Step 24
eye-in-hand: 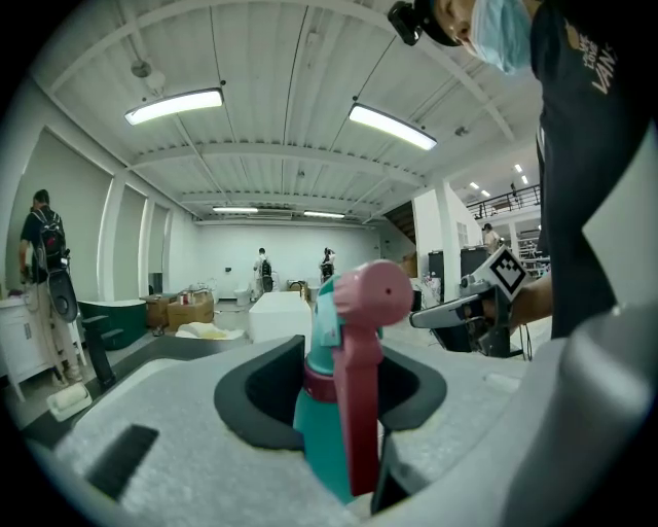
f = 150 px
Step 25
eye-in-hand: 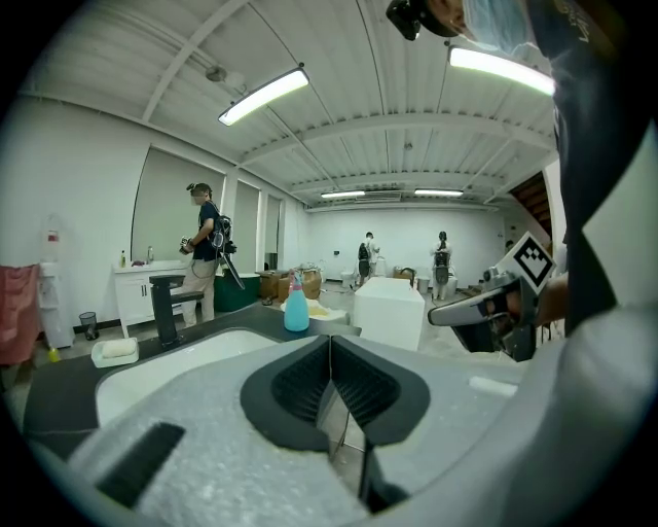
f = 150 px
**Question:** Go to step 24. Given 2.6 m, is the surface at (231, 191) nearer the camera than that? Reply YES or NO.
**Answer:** NO

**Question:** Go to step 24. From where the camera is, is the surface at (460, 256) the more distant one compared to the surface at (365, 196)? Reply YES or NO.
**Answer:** NO

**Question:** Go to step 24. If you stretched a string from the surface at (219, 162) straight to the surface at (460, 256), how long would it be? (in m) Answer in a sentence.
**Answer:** The distance from the surface at (219, 162) to the surface at (460, 256) is 4.72 m.

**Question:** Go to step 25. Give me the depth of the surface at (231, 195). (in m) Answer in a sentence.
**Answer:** The camera is separated from the surface at (231, 195) by 2.70 m.

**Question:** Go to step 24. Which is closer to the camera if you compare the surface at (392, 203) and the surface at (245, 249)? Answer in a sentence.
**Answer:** Looking at the surface at (392, 203) and the surface at (245, 249), the camera sits closer to the surface at (392, 203).

